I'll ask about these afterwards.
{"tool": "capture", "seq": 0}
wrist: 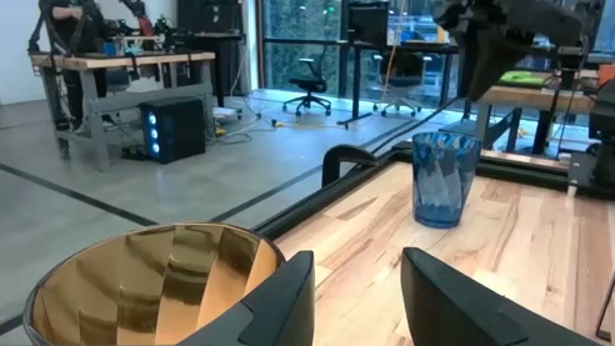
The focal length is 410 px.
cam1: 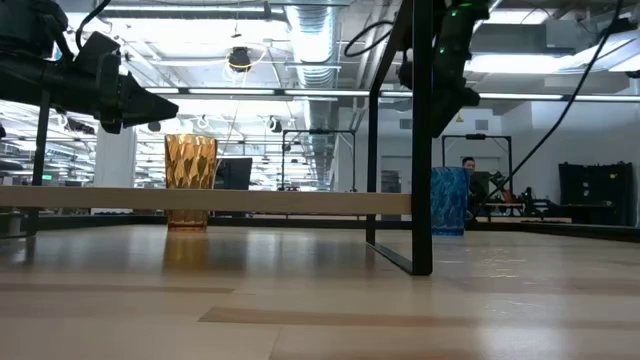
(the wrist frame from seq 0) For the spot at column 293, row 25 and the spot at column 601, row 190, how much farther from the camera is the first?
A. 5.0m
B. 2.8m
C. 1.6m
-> A
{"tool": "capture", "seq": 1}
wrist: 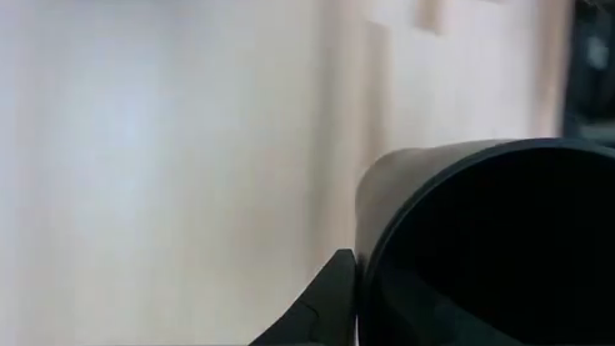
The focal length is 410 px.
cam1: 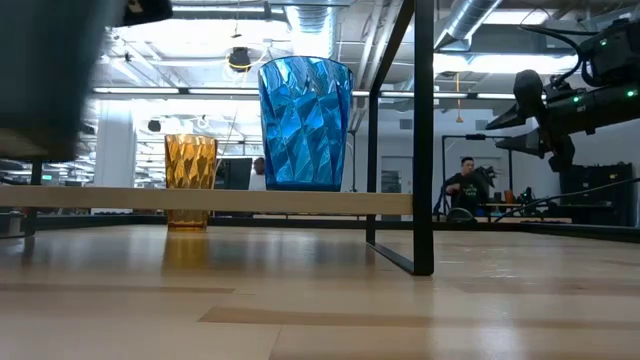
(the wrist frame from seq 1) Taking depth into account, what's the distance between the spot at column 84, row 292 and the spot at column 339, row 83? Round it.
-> 0.2m
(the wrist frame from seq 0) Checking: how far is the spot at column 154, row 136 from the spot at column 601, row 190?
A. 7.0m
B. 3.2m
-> B
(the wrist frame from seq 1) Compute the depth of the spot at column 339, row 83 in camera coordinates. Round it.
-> 0.3m
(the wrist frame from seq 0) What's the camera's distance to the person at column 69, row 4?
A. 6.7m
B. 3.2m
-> B
